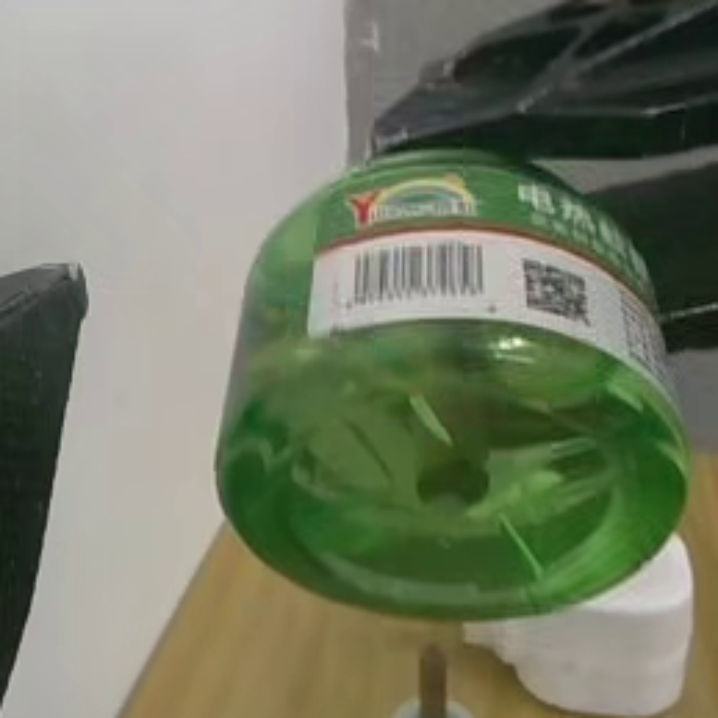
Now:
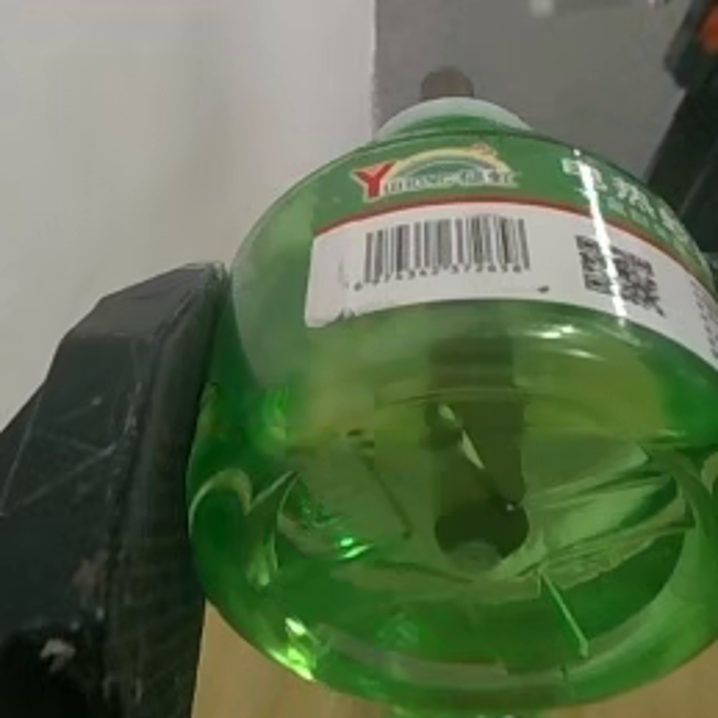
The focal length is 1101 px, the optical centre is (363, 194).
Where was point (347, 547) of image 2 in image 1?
moved
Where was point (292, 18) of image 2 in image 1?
[254, 113]
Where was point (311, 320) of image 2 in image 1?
moved
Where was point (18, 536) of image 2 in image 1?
on the gripper
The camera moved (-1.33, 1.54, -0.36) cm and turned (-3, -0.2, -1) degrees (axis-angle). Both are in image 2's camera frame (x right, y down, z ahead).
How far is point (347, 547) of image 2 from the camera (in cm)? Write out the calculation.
Match in image 1: it moved, so can't triangulate
Estimated depth ≈ 8.0 cm
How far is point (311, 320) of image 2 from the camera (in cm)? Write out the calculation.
Match in image 1: it moved, so can't triangulate
Estimated depth ≈ 7.7 cm
